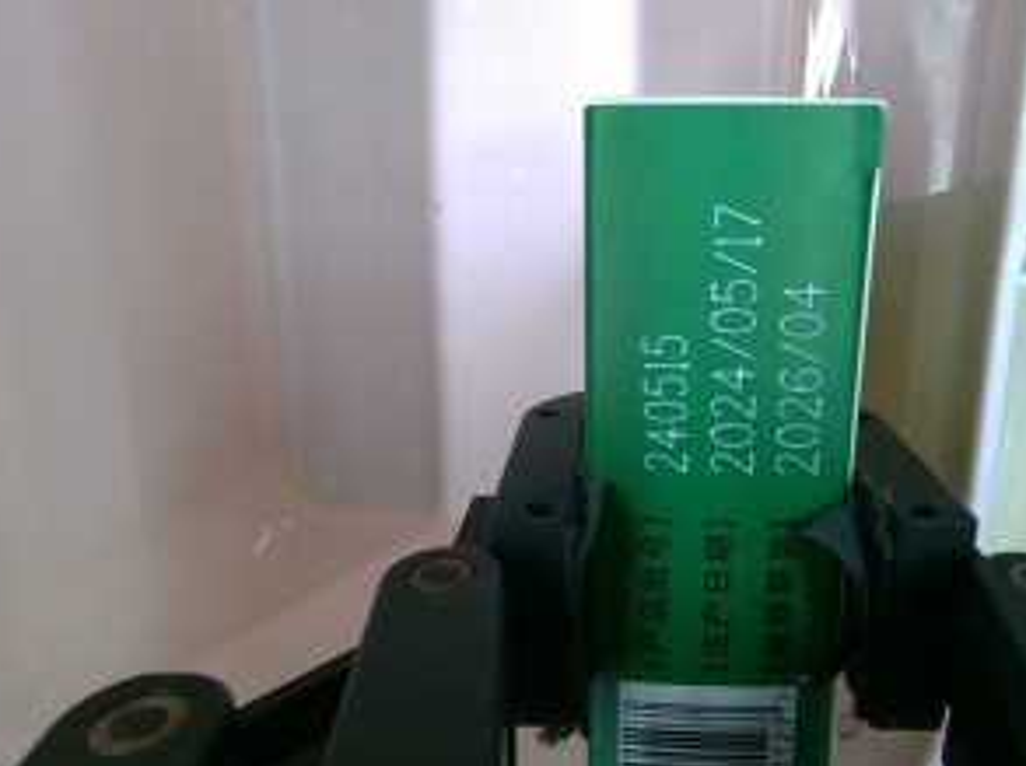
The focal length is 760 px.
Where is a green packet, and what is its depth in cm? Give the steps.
Position in the image: (730, 218)
Endpoints: (586, 465), (849, 470)
Size in the image = √((849 - 586)² + (470 - 465)²) = 263 px
Actual size ≈ 2.9 cm
Distance from the camera = focal length · actual size / size in the image = 760 · 2.9 / 263 = 8.4 cm
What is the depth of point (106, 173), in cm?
16.4
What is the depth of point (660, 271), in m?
0.081
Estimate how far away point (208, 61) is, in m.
0.193
